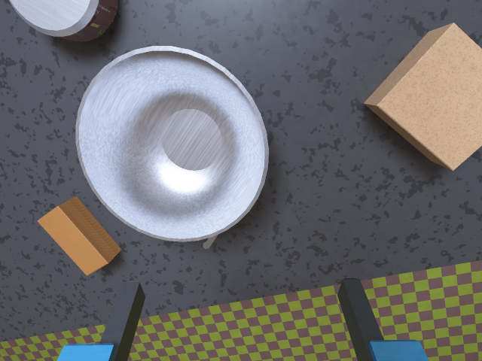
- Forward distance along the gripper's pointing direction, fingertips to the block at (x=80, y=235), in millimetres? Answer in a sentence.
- For the fingertips to be even with the block at (x=80, y=235), the arm must advance 132mm.
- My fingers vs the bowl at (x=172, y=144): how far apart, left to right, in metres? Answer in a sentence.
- Lining my fingers up with the bowl at (x=172, y=144) takes a sideways move of 0.068m left.
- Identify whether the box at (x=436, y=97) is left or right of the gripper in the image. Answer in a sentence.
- To grasp the box at (x=436, y=97), the jaws have to slide right.
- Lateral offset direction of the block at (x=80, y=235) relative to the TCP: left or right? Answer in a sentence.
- The lateral correction needed for the block at (x=80, y=235) is to the left.
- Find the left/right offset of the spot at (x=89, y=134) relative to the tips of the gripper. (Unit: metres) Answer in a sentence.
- The arm's lateral step to align the jaws with the spot at (x=89, y=134) is 0.127m left.
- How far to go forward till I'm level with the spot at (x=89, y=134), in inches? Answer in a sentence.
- Projected onto the approach axis, the distance from the fingertips to the spot at (x=89, y=134) comes to 5.5in.
